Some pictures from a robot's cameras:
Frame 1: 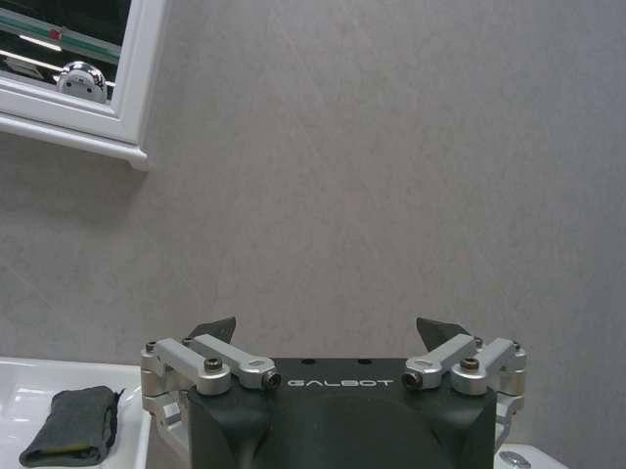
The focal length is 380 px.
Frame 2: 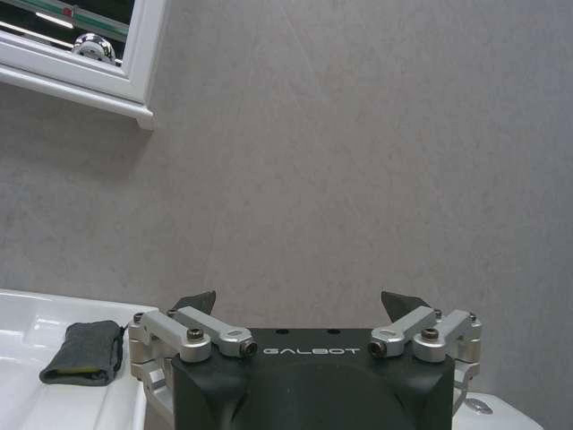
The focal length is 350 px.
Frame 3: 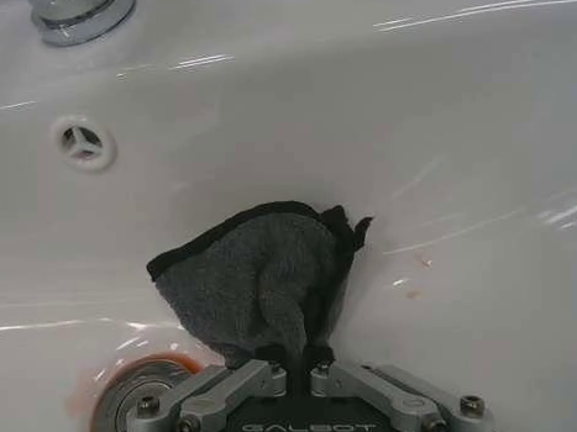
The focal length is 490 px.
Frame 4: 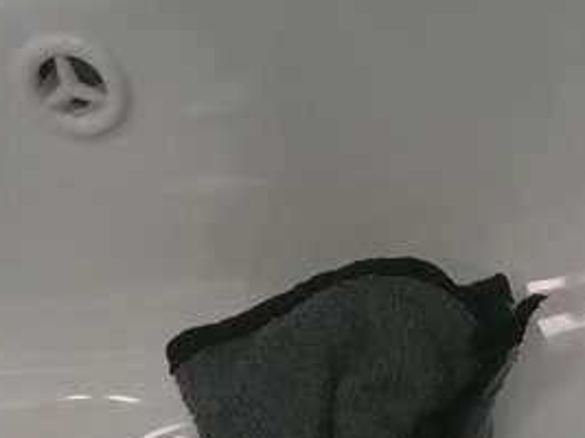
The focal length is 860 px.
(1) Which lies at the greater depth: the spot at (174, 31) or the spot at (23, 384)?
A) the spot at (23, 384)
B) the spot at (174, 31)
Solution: A
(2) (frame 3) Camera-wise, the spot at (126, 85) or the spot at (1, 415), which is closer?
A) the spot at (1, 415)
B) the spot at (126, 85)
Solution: B
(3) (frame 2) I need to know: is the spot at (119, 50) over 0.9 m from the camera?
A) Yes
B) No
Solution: B
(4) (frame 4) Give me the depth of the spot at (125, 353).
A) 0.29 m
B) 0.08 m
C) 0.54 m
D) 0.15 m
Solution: A
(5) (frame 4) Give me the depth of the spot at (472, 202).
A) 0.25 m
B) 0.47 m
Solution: A
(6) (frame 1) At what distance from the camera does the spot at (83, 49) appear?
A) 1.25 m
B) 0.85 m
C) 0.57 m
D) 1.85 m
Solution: C
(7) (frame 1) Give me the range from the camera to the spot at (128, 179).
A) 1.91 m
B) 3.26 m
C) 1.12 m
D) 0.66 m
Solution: D
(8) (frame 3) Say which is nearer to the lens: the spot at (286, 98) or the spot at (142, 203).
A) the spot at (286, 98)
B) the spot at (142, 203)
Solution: A
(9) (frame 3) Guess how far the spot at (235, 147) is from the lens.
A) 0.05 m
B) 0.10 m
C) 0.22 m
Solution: C
